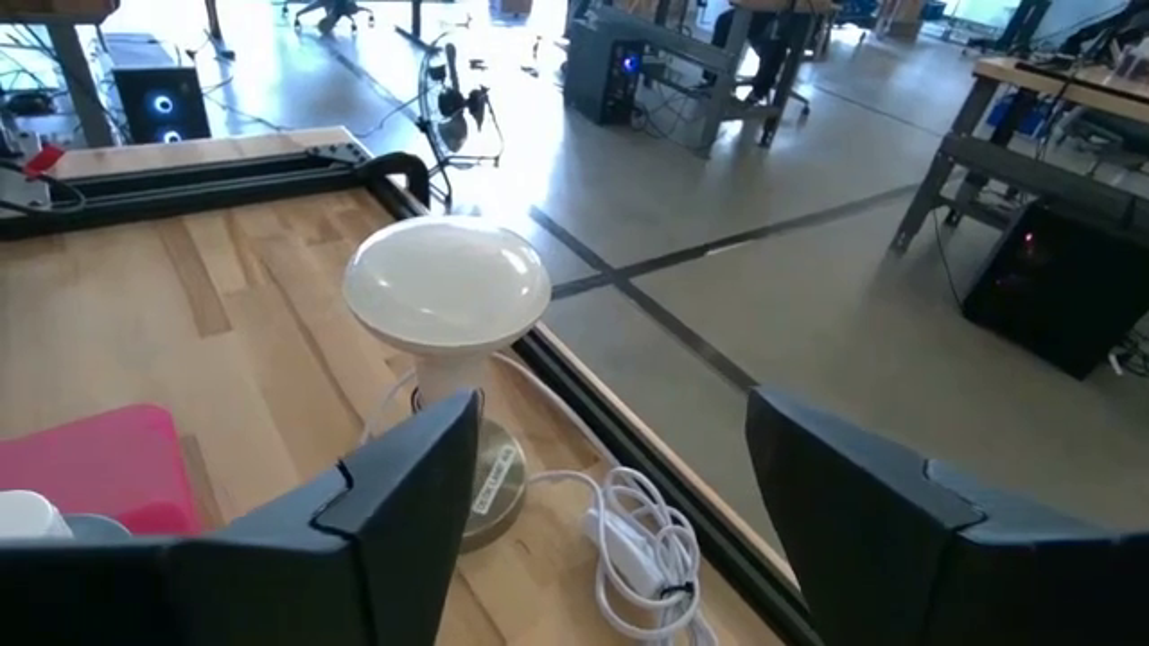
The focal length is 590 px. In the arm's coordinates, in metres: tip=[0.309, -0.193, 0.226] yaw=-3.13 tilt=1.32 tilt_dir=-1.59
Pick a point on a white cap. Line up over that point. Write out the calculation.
White cap: pixel (29, 514)
Where the gripper would land: below the image
Offset right in the image ≈ -0.147 m
Offset up in the image ≈ 0.017 m
Image right, in the arm's axes = (cos(yaw), sin(yaw)) = (cos(-3.13), sin(-3.13)) = (-1.000, -0.012)
Image up, in the arm's axes = (-sin(yaw), cos(yaw)) = (0.012, -1.000)
Move = offset right × image right + offset up × image up = -0.147 × (-1.000, -0.012) + 0.017 × (0.012, -1.000) = (0.147, -0.015) m
Goal = tip + move = (0.309, -0.193) + (0.147, -0.015) = (0.456, -0.208) m
Length of the move = √(0.147² + (-0.015)²) = 0.148 m
Lined up before the move (within 0.02 m)? 0.148 ≥ 0.02, so no
